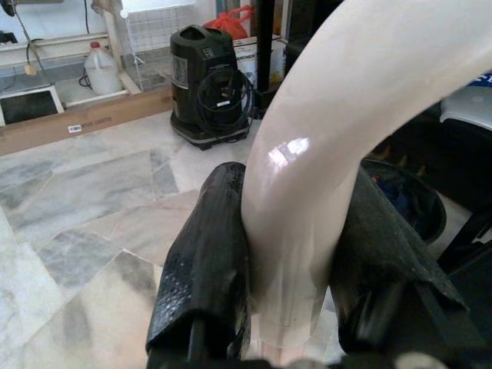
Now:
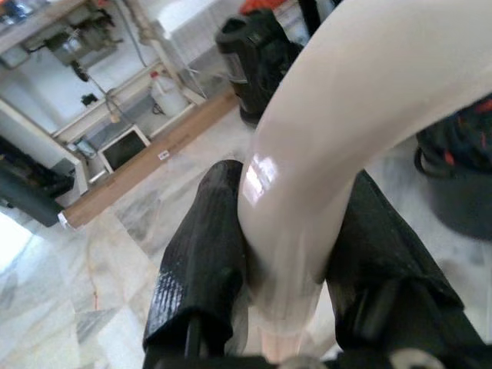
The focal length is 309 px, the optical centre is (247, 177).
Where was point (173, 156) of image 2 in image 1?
[85, 133]
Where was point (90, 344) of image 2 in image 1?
out of view
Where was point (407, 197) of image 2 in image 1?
hidden
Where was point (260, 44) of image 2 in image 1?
[211, 62]
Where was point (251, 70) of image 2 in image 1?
[195, 81]
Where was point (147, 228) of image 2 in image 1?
[24, 198]
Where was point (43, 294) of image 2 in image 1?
out of view
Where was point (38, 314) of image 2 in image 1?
out of view
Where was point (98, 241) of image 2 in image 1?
out of view
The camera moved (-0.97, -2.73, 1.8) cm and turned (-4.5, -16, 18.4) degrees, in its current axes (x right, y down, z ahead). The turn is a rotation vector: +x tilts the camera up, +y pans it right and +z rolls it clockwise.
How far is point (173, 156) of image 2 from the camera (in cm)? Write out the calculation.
In image 1: (85, 133)
Lens distortion: small
Without the rotation = (85, 133) rotated by (4.5, 16, -18.4) degrees = (173, 150)
Parallax in y = 150 - 156 = -6 px, too small to triangulate
Depth ~ 143.5 cm
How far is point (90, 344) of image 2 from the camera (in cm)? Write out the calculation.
In image 1: out of view, so can't triangulate
Depth ~ 95.4 cm
